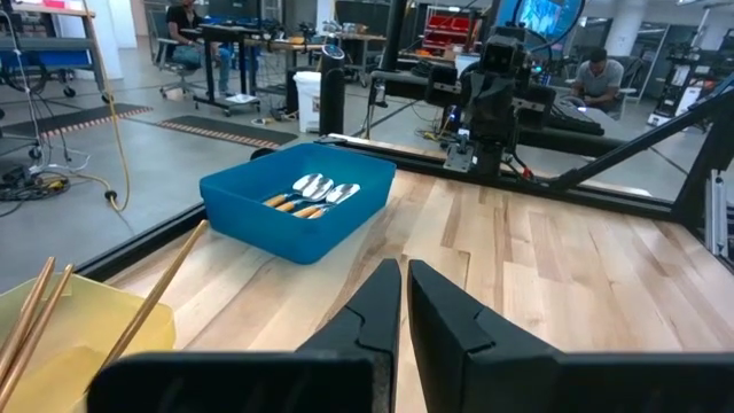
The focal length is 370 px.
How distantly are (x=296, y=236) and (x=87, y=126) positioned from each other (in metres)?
4.12

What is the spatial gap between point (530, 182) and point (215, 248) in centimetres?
57.9

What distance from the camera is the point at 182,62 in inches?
178.99

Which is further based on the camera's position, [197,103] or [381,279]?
[197,103]

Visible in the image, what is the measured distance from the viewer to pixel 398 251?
0.49 m

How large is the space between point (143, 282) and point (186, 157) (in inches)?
119.65

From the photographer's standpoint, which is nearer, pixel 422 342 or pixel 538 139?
pixel 422 342

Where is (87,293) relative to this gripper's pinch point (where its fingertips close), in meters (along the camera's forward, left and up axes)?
(0.175, 0.229, -0.045)

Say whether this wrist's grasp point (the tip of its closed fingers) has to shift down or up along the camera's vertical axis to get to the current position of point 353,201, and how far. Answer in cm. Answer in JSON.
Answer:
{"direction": "up", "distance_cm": 3.0}

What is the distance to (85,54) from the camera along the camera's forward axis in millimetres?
3779

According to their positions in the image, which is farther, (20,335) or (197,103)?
(197,103)

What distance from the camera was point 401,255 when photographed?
0.49 m

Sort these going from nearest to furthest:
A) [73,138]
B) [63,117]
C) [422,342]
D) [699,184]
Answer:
1. [422,342]
2. [699,184]
3. [73,138]
4. [63,117]

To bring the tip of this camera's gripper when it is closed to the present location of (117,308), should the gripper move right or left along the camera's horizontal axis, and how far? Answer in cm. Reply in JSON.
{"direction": "left", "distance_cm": 20.5}

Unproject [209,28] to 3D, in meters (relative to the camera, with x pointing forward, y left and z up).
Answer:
(3.967, 1.735, 1.958)

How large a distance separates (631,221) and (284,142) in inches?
130.83

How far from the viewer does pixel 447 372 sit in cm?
6.8

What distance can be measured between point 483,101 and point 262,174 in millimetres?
348

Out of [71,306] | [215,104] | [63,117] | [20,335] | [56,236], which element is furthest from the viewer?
[215,104]

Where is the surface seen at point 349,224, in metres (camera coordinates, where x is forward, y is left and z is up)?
(0.507, 0.029, -0.020)

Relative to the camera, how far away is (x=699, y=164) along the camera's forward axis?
0.63 m

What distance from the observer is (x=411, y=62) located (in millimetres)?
1205

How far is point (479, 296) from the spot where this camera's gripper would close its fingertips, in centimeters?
34.2

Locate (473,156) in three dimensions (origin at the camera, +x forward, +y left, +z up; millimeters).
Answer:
(823, -228, 118)

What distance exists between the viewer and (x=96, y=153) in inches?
117.60

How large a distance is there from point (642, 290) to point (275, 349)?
449mm

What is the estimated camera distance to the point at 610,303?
434 mm
